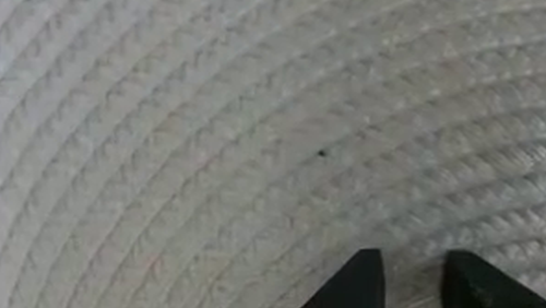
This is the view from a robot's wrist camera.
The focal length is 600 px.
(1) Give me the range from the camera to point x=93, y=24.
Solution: 11.5 cm
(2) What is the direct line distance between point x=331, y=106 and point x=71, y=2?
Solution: 5.0 cm
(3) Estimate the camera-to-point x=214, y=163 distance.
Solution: 11.2 cm
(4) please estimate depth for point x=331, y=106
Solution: 10.6 cm
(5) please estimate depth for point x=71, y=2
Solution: 11.6 cm
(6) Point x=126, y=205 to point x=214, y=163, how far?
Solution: 1.9 cm
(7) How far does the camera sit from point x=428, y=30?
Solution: 10.0 cm
